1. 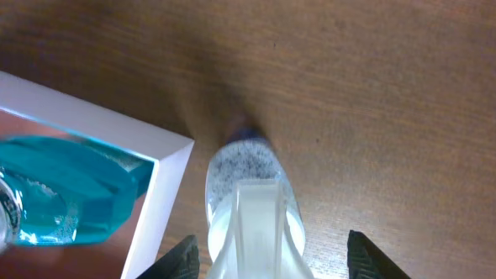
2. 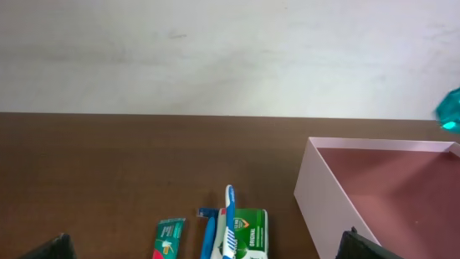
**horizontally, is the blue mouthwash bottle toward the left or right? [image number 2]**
right

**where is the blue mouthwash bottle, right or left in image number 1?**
left

